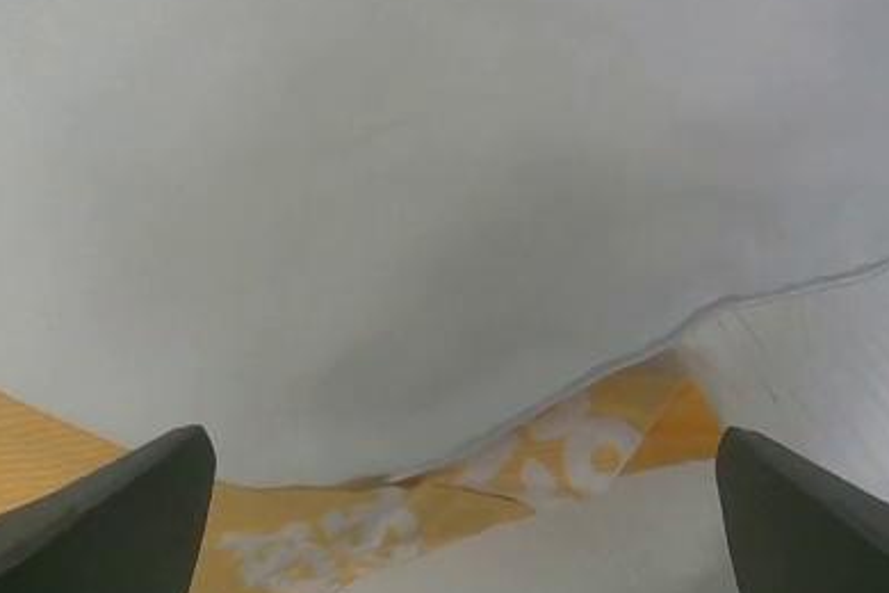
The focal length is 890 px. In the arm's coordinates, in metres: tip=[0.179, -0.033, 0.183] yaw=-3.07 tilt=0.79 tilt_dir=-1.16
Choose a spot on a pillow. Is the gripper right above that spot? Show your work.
Pillow: at (418, 58)
Where the gripper would land: (624, 321)
Offset right in the image ≈ -0.074 m
Offset up in the image ≈ 0.092 m
Image right, in the arm's axes = (cos(yaw), sin(yaw)) = (cos(-3.07), sin(-3.07)) = (-0.997, -0.072)
Image up, in the arm's axes = (-sin(yaw), cos(yaw)) = (0.072, -0.997)
Move = offset right · image right + offset up · image up = -0.074 · (-0.997, -0.072) + 0.092 · (0.072, -0.997) = (0.080, -0.086) m
New position = tip + move = (0.179, -0.033) + (0.080, -0.086) = (0.259, -0.119) m
Length of the move = √(0.080² + (-0.086)²) = 0.117 m
Lined up (within 0.02 m)? 0.117 ≥ 0.02, so no
